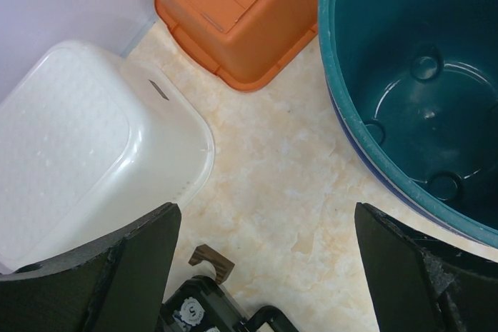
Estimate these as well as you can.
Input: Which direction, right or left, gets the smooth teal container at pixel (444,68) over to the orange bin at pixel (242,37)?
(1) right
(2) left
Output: 2
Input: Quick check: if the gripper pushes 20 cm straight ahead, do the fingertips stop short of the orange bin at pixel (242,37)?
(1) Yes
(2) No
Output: 1
